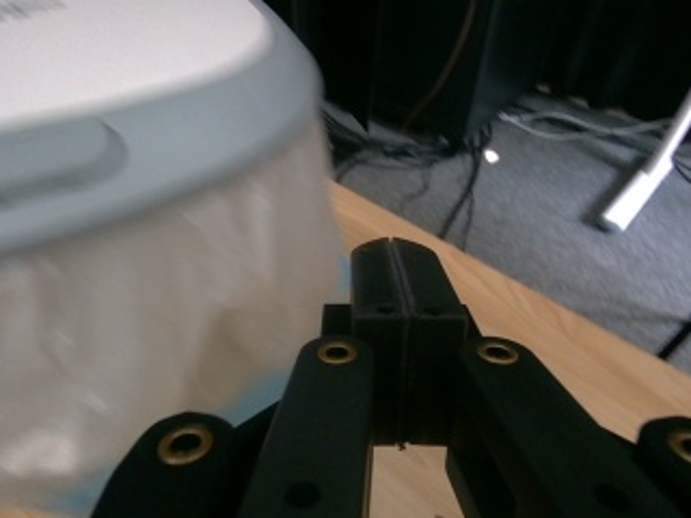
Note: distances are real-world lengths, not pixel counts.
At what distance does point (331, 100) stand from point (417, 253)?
1493mm

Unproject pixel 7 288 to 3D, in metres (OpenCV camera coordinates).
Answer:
(-0.075, 0.006, 0.103)

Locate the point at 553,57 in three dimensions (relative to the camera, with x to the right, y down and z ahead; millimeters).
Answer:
(832, -807, 1867)

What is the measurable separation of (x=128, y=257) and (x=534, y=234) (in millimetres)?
1400

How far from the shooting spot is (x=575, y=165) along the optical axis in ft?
5.327

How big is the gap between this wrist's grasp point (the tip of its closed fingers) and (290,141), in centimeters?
5.0

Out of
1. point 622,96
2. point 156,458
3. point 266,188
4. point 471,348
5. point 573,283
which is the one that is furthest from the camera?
point 622,96

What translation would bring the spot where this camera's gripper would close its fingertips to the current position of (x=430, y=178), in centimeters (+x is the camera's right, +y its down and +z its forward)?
(27.3, -27.4, 144.2)

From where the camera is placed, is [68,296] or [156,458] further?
[68,296]

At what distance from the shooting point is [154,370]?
0.435 ft

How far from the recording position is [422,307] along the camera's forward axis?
8.1 centimetres

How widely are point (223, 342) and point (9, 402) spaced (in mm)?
59

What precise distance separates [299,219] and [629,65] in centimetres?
203.1

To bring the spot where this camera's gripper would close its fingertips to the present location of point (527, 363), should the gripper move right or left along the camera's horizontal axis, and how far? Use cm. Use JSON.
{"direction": "right", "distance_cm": 1.9}

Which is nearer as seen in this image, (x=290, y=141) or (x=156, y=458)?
(x=156, y=458)

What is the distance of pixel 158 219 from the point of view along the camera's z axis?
112 mm

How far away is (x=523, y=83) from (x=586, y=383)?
1.708m

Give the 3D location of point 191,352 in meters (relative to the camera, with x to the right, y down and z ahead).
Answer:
(-0.046, 0.028, 0.138)

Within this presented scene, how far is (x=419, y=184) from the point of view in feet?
5.014

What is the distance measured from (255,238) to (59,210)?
0.047 metres

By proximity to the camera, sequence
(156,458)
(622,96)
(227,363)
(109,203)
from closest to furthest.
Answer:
1. (156,458)
2. (109,203)
3. (227,363)
4. (622,96)

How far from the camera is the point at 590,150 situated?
1697 mm

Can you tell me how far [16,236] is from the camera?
98 millimetres

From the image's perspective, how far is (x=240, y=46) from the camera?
5.92 inches

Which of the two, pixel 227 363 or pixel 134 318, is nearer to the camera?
pixel 134 318

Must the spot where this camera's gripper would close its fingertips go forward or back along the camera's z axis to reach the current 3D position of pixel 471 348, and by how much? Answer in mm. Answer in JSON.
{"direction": "back", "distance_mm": 37}

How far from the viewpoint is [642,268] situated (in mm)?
1282
